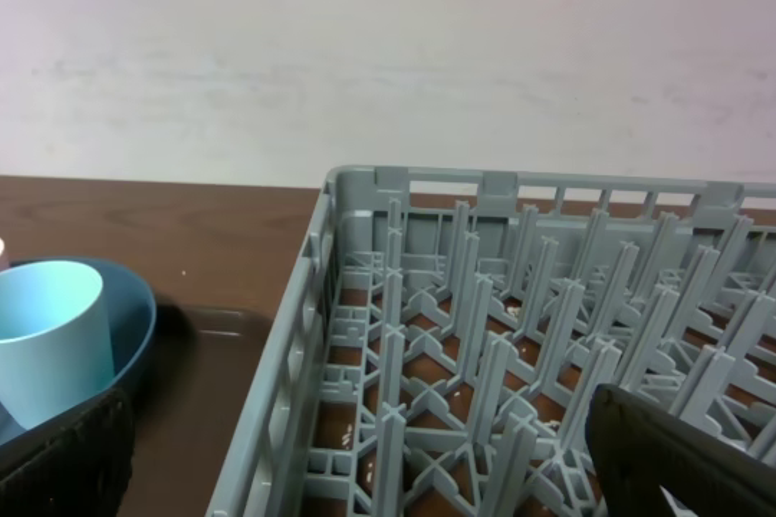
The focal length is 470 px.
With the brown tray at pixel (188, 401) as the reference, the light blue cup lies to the left in the picture.
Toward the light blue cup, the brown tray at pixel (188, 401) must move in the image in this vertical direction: up.
